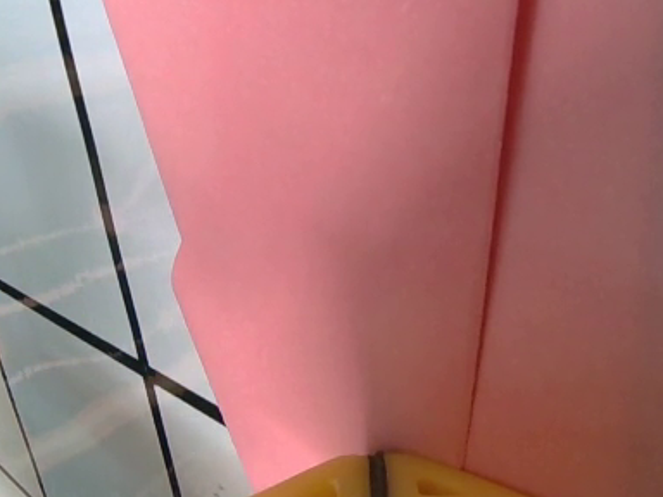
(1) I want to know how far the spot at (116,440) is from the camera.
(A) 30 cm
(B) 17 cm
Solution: (B) 17 cm
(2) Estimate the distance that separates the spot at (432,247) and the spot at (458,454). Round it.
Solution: 3 cm
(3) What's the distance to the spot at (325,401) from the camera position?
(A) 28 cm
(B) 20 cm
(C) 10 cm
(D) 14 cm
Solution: (C) 10 cm
